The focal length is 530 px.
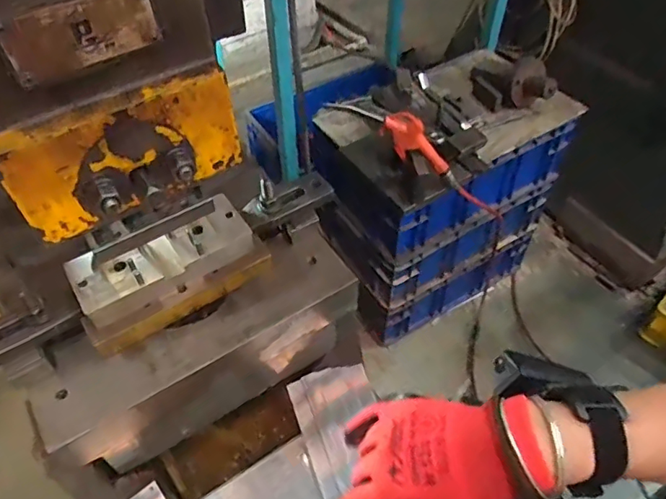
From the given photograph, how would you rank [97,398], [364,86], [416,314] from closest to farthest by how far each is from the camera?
[97,398]
[364,86]
[416,314]

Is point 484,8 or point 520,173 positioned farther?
point 484,8

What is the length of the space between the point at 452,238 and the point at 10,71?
3.120ft

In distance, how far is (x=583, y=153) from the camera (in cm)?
141.6

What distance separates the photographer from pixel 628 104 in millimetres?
1186

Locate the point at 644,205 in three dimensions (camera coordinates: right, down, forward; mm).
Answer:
(780, -109, 1328)

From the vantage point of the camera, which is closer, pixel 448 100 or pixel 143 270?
pixel 143 270

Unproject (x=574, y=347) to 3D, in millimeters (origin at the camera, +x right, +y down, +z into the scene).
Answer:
(595, 242, 1309)

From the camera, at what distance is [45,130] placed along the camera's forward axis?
0.343 meters

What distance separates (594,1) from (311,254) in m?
1.187

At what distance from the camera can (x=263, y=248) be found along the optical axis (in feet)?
1.977

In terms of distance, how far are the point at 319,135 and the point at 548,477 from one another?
34.04 inches

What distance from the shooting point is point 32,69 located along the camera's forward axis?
31.6 cm

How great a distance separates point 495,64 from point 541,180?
0.277 metres

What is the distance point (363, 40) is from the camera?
2056 millimetres

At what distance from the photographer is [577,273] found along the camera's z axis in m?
1.426

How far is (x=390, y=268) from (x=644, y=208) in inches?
28.04

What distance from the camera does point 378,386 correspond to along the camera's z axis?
1.323 metres

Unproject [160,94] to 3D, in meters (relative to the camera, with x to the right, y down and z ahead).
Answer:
(-0.121, -0.109, 0.367)

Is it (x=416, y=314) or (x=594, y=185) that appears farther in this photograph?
(x=594, y=185)

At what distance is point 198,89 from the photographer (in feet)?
1.260

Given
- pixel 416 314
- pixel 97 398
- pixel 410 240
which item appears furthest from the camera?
pixel 416 314

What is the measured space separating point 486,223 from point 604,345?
46.1cm
